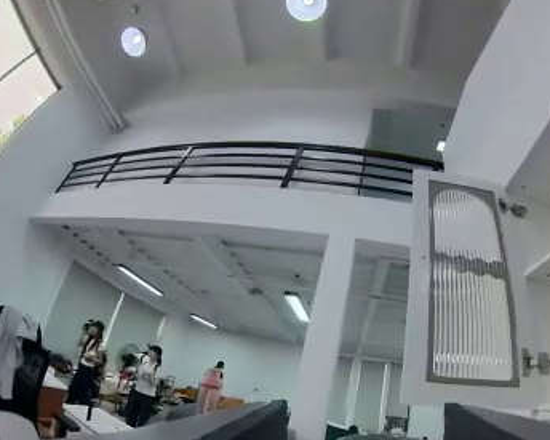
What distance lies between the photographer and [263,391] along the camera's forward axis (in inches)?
225.82

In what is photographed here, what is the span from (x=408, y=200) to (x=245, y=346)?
20.389 ft

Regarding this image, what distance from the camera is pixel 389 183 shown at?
8.067 feet

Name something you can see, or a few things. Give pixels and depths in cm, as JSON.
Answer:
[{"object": "door", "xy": [469, 285], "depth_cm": 40.3}]

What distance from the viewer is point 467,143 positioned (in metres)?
1.530

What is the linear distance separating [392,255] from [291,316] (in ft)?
11.046

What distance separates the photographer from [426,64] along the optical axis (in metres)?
3.680

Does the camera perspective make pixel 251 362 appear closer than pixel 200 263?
No

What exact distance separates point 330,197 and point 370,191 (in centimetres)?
57.4

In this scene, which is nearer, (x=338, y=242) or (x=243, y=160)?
(x=338, y=242)

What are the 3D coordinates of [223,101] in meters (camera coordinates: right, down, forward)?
(-0.960, -2.049, 4.380)

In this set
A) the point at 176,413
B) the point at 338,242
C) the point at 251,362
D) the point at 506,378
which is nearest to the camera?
the point at 506,378

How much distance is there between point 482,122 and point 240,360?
7372 mm

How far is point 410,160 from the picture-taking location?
2.481 metres

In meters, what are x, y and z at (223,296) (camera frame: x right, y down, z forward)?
(-1.088, 1.479, 4.833)

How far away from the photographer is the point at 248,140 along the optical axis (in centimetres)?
376.6

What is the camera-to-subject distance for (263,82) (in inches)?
164.74

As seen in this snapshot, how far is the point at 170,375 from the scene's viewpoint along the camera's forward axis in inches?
262.18
